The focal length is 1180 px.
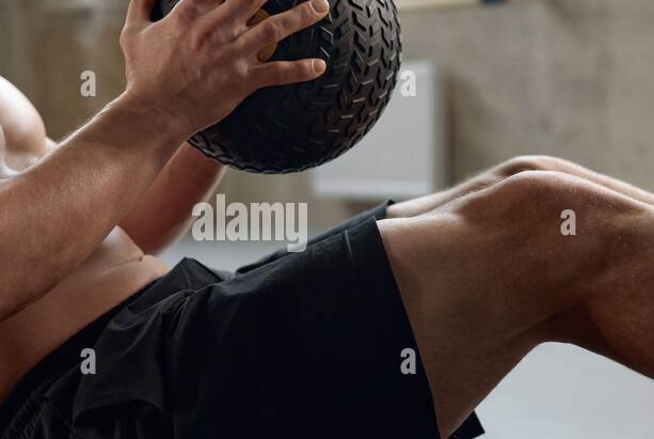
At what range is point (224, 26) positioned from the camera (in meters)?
1.23

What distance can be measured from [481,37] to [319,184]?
117 cm

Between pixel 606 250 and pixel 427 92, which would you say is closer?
pixel 606 250

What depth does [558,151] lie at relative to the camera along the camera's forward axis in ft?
18.7

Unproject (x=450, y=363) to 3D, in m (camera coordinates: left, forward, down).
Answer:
(-0.12, 1.20, 0.15)

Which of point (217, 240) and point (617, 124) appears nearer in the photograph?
point (617, 124)

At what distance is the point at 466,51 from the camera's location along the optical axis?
19.6 ft

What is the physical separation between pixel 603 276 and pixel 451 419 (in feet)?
0.70

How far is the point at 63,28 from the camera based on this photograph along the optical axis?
7.04m

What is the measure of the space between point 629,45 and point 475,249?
446cm

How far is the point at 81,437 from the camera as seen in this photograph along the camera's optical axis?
4.17ft

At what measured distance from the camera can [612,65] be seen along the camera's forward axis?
548cm

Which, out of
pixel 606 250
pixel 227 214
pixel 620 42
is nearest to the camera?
pixel 606 250

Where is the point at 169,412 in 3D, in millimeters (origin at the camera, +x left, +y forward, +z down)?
(164, 1209, 201)

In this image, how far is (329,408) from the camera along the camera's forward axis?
1.17m

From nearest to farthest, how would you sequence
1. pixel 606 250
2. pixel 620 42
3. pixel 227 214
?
1. pixel 606 250
2. pixel 620 42
3. pixel 227 214

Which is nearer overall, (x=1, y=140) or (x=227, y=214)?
(x=1, y=140)

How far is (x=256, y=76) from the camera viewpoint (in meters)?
1.26

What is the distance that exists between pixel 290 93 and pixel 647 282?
0.43m

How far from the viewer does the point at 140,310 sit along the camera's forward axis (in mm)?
1403

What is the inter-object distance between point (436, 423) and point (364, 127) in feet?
1.39

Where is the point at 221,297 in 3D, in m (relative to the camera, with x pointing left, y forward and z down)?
(0.11, 1.25, 0.08)

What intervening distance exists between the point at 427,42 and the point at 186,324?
506 cm
